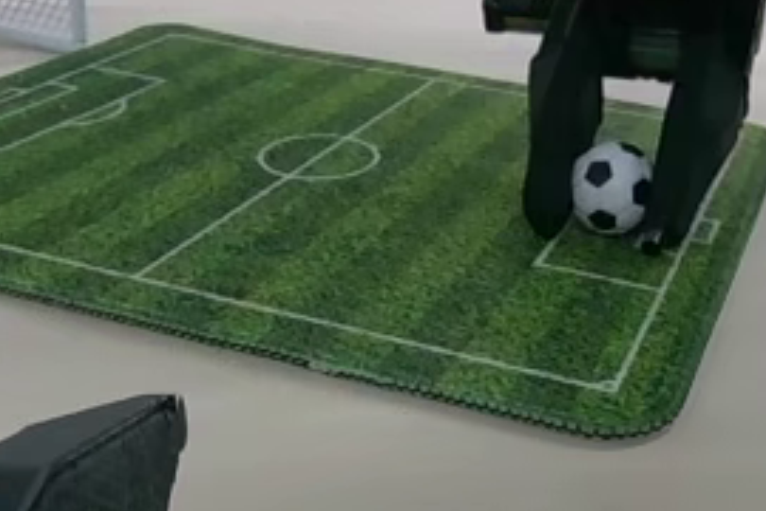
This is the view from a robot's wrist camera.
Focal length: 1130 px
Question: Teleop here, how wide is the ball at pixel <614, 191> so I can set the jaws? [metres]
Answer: 0.018 metres

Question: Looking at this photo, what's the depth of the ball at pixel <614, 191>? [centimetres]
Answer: 26.3 centimetres

